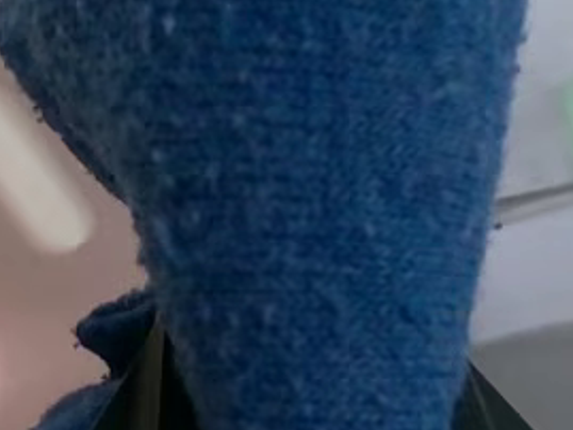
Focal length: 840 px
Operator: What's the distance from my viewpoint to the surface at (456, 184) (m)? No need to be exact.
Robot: It's 0.06 m away.
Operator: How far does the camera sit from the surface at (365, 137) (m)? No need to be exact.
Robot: Around 0.06 m.
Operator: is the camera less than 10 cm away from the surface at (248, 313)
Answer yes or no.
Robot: yes
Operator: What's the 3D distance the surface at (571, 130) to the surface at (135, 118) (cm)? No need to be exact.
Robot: 47 cm or so.
